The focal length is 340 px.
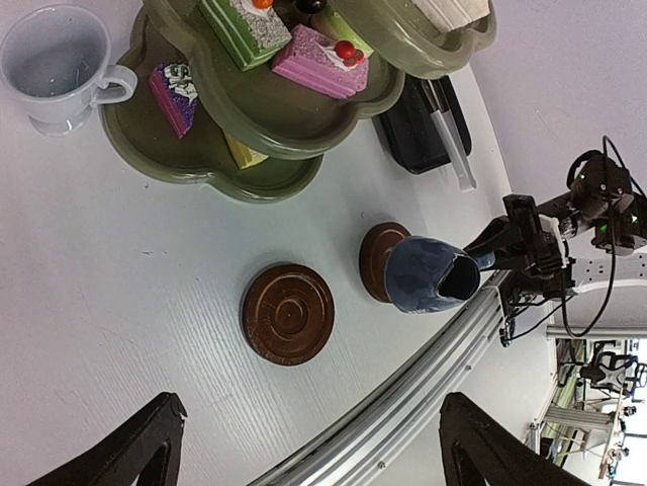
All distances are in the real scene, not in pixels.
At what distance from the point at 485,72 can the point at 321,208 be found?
649mm

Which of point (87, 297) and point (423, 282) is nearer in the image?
point (87, 297)

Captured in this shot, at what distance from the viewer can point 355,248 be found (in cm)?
43.1

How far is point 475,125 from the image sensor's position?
2.204 feet

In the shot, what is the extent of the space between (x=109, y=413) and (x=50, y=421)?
0.196ft

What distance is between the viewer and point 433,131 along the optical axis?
0.562 meters

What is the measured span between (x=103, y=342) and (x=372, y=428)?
0.344 m

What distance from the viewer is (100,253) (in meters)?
0.264

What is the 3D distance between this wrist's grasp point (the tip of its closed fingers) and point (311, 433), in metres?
0.329

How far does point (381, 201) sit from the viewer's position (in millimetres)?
468

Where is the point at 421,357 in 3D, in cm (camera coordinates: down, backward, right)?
(18.5, -49.1, 16.5)

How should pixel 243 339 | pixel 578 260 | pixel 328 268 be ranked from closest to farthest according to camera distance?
pixel 243 339, pixel 328 268, pixel 578 260

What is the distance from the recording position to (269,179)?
36.2cm

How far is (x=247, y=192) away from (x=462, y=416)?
294 millimetres

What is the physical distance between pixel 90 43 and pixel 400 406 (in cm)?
54.7

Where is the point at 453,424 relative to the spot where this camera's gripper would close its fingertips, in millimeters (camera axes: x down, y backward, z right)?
(1, 10, 40)

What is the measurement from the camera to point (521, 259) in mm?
350

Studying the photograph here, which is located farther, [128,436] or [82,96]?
[82,96]

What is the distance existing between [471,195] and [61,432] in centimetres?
71.5

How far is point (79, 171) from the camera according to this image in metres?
0.257

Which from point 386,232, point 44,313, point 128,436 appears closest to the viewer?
point 128,436

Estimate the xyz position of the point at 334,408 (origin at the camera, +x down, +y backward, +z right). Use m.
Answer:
(0.210, -0.390, 0.026)

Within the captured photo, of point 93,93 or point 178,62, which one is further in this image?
point 178,62

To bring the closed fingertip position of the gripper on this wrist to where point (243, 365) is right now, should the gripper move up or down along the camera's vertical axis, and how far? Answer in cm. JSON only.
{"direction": "down", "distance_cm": 7.7}

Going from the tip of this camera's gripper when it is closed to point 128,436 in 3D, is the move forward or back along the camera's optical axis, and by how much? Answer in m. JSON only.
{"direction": "back", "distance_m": 0.028}

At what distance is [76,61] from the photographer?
0.211 m

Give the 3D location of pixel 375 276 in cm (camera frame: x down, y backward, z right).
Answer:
(4.9, -42.6, 7.8)
